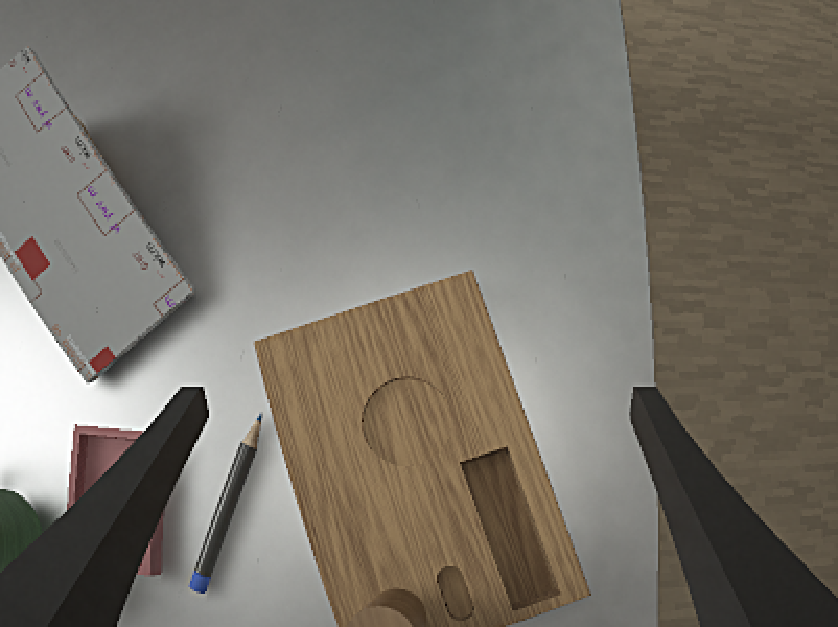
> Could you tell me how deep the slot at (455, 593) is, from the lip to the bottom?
1.0 cm.
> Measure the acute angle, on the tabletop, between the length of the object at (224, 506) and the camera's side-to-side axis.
69°.
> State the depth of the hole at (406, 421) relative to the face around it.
0.4 cm.
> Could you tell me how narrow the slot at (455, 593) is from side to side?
1.4 cm.
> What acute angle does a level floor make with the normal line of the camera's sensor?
72°.
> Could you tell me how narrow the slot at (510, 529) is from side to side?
2.7 cm.
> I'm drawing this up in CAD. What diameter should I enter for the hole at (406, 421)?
5.0 cm.
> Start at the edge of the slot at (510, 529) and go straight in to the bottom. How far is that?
2.6 cm.
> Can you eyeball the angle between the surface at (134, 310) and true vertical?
68°.
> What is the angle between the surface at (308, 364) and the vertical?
90°.
